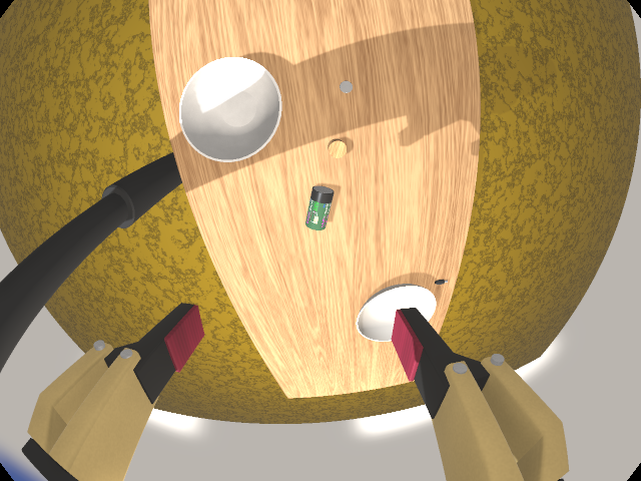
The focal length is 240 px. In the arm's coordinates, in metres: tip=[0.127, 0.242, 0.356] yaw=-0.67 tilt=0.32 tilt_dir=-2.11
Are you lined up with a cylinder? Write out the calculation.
Cylinder: at (337, 148)
Going straight down, the gripper lands at: (303, 162)
Gap right in the picture ≈ 0.046 m
Gap up in the picture ≈ 0.025 m
Picture right, in the arm's axes = (cos(yaw), sin(yaw)) = (cos(-0.67), sin(-0.67)) = (0.784, -0.621)
Picture up, in the arm's axes = (-sin(yaw), cos(yaw)) = (0.621, 0.784)
Move = gap right * picture right + gap up * picture up = 0.046 * (0.784, -0.621) + 0.025 * (0.621, 0.784) = (0.052, -0.009) m
Goal = tip + move = (0.127, 0.242) + (0.052, -0.009) = (0.179, 0.233) m
Distance to move = sqrt(0.052^2 + (-0.009)^2) = 0.053 m
Lined up (within 0.02 m)? 0.053 >= 0.02, so no
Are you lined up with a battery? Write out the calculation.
Battery: at (318, 207)
Going straight down, the gripper lands at: (303, 162)
Gap right in the picture ≈ 0.022 m
Gap up in the picture ≈ -0.060 m
Picture right, in the arm's axes = (cos(yaw), sin(yaw)) = (cos(-0.67), sin(-0.67)) = (0.784, -0.621)
Picture up, in the arm's axes = (-sin(yaw), cos(yaw)) = (0.621, 0.784)
Move = gap right * picture right + gap up * picture up = 0.022 * (0.784, -0.621) + (-0.060) * (0.621, 0.784) = (-0.020, -0.061) m
Goal = tip + move = (0.127, 0.242) + (-0.020, -0.061) = (0.107, 0.181) m
Distance to move = sqrt((-0.020)^2 + (-0.061)^2) = 0.064 m
Lined up (within 0.02 m)? 0.064 >= 0.02, so no
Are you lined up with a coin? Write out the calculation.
Coin: at (346, 86)
Going straight down, the gripper lands at: (303, 162)
Gap right in the picture ≈ 0.059 m
Gap up in the picture ≈ 0.114 m
Picture right, in the arm's axes = (cos(yaw), sin(yaw)) = (cos(-0.67), sin(-0.67)) = (0.784, -0.621)
Picture up, in the arm's axes = (-sin(yaw), cos(yaw)) = (0.621, 0.784)
Move = gap right * picture right + gap up * picture up = 0.059 * (0.784, -0.621) + 0.114 * (0.621, 0.784) = (0.117, 0.053) m
Goal = tip + move = (0.127, 0.242) + (0.117, 0.053) = (0.244, 0.295) m
Distance to move = sqrt(0.117^2 + 0.053^2) = 0.128 m
Lined up (within 0.02 m)? 0.128 >= 0.02, so no
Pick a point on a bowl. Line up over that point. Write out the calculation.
Bowl: at (230, 109)
Going straight down, the gripper lands at: (303, 162)
Gap right in the picture ≈ -0.103 m
Gap up in the picture ≈ 0.086 m
Picture right, in the arm's axes = (cos(yaw), sin(yaw)) = (cos(-0.67), sin(-0.67)) = (0.784, -0.621)
Picture up, in the arm's axes = (-sin(yaw), cos(yaw)) = (0.621, 0.784)
Move = gap right * picture right + gap up * picture up = -0.103 * (0.784, -0.621) + 0.086 * (0.621, 0.784) = (-0.027, 0.131) m
Goal = tip + move = (0.127, 0.242) + (-0.027, 0.131) = (0.100, 0.373) m
Distance to move = sqrt((-0.027)^2 + 0.131^2) = 0.134 m
Lined up to begin with (within 0.02 m)? 0.134 >= 0.02, so no
